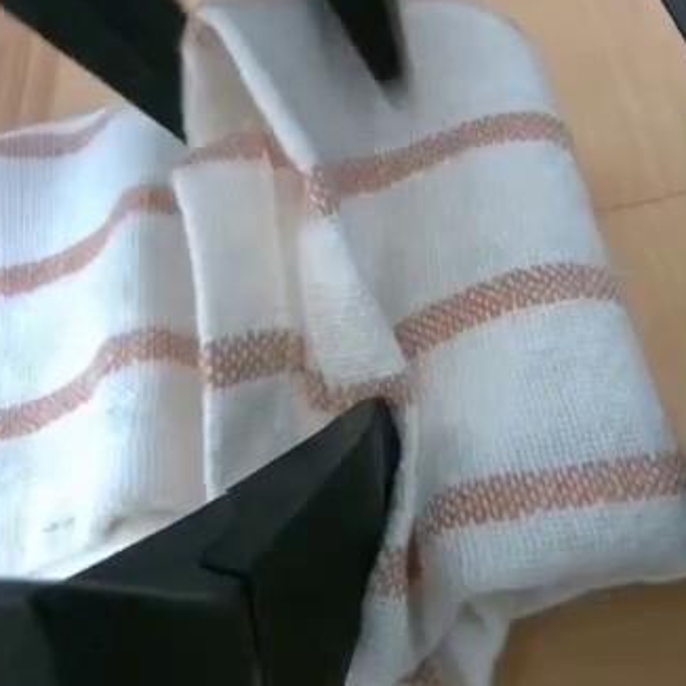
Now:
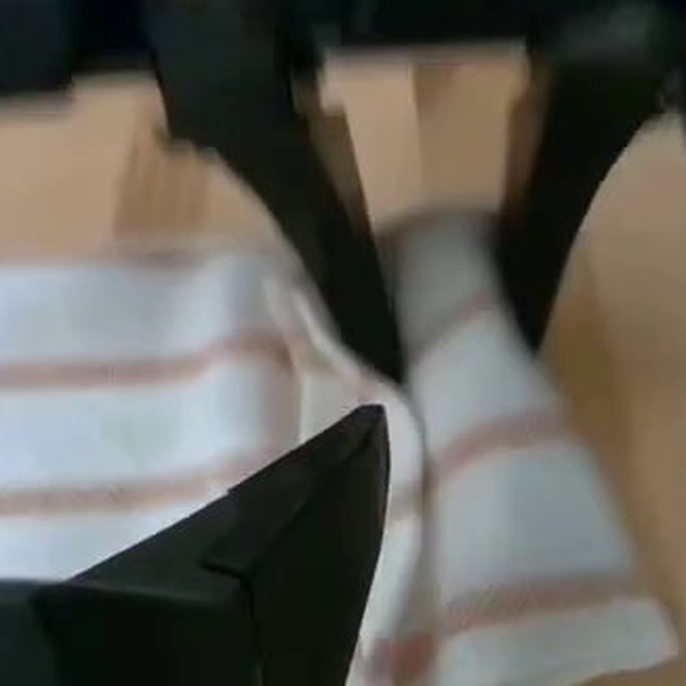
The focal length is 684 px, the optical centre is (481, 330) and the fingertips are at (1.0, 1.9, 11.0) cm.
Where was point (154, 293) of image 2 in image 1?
[26, 181]
